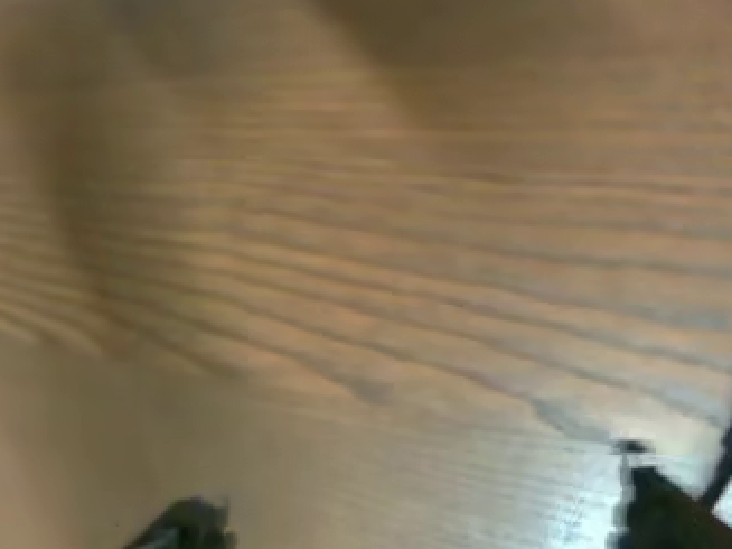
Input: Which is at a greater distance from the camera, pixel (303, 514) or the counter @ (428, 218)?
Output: Pixel (303, 514)
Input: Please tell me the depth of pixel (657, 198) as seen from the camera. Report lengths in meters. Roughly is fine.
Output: 0.23m
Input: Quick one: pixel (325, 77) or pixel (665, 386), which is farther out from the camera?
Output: Pixel (325, 77)
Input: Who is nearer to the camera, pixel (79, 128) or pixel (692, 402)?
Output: Pixel (692, 402)
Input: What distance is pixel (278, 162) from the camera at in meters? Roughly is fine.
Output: 0.32m
